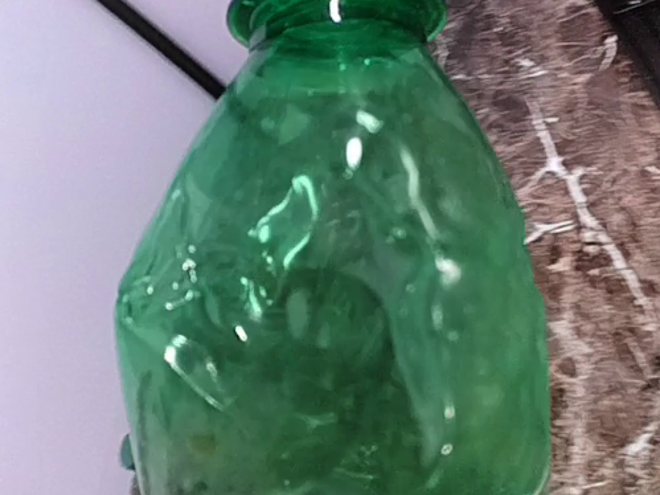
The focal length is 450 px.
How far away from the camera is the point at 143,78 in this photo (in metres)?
0.81

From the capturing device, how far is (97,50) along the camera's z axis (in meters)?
0.74

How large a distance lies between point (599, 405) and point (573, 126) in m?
0.26

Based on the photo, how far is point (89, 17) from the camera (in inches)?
28.83

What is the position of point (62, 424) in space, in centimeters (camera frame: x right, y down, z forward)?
(-37.9, 25.1, 53.4)

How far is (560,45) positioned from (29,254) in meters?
0.76

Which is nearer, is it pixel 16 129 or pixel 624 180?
pixel 624 180

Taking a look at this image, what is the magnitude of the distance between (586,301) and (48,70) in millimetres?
841

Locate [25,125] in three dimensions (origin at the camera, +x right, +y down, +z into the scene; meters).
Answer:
(-0.489, -0.195, 0.599)

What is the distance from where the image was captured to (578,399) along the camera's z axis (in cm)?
27.4

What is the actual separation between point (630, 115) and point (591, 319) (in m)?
0.20

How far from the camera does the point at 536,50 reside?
462mm

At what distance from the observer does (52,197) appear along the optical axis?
0.62 metres

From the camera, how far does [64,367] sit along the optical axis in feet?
1.85

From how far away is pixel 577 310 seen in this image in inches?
12.05

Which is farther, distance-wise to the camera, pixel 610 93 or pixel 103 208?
pixel 103 208

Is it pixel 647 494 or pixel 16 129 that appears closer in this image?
pixel 647 494

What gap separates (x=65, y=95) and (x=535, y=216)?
744mm

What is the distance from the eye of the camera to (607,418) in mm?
253

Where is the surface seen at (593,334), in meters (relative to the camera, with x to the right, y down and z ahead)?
(0.191, 0.063, 0.289)

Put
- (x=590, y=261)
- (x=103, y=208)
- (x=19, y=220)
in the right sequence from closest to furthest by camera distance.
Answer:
(x=590, y=261), (x=19, y=220), (x=103, y=208)

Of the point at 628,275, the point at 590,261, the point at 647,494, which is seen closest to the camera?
the point at 647,494

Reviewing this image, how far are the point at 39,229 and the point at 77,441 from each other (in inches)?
12.47
